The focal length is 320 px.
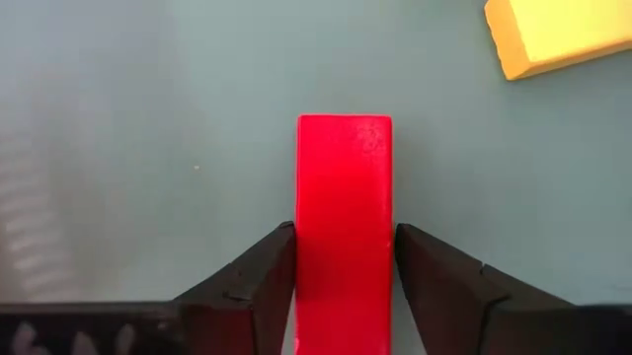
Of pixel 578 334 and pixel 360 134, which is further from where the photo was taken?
pixel 360 134

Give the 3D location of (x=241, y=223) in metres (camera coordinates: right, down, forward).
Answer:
(-0.026, 0.014, 0.107)

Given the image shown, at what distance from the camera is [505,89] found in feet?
0.349

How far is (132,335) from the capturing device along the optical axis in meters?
0.035

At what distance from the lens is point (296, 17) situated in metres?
0.109

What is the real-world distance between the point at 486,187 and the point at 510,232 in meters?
0.017

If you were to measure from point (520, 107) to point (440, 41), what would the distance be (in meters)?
0.035

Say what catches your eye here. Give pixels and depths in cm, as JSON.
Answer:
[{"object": "red block", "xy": [344, 227], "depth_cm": 9.0}]

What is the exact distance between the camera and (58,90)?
0.363ft

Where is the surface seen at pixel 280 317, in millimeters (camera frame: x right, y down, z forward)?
(-9, 34, 80)

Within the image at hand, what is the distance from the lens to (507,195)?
0.345ft

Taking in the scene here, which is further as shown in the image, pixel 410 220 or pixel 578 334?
pixel 410 220

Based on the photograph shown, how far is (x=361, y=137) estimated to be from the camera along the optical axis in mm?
89

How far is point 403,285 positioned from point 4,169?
14.1 centimetres

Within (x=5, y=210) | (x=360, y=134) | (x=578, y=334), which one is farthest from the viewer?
(x=5, y=210)

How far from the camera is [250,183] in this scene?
0.108 metres

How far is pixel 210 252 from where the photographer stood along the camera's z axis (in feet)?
0.352

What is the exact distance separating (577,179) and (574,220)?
0.044 ft
